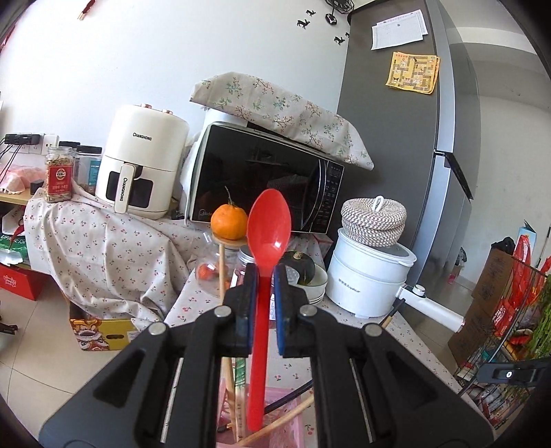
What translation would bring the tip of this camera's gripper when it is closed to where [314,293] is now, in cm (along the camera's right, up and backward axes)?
(10.6, -13.3, -30.1)

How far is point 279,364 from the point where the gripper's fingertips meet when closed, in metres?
0.26

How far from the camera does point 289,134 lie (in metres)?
0.53

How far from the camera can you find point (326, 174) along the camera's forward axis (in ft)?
2.07

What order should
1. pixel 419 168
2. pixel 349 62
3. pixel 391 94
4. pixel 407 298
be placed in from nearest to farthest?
pixel 407 298
pixel 419 168
pixel 391 94
pixel 349 62

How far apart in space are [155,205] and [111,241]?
155mm

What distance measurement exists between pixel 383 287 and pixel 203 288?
1.347 ft

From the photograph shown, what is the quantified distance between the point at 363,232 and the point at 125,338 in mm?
703

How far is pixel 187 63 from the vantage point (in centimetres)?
63.4

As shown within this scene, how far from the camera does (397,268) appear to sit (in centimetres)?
40.4

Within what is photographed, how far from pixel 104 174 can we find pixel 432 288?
1.30 m

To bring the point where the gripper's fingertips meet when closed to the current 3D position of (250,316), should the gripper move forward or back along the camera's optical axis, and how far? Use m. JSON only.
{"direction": "back", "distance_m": 0.052}

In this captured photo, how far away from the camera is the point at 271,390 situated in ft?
0.49

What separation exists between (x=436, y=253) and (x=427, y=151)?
1.173ft

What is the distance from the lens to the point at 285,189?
59.6 cm

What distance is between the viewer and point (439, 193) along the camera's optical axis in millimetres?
495

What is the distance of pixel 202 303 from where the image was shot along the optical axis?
39.3cm

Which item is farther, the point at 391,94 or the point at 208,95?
the point at 391,94

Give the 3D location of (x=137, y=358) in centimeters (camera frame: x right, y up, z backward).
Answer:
(-4.4, -4.8, -4.9)

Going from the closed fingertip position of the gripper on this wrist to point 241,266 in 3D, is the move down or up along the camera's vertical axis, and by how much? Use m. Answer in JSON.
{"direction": "down", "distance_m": 0.047}

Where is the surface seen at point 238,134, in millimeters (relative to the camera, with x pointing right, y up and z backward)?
(-67, 199, -482)

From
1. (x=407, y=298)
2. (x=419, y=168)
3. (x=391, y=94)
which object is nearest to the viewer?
(x=407, y=298)

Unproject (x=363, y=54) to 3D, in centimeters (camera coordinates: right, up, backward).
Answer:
(49.2, 82.0, -75.0)

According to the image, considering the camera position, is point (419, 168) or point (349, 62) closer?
point (419, 168)

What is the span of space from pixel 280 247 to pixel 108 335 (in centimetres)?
62.9

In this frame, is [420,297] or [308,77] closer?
[420,297]

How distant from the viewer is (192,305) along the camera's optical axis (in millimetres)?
372
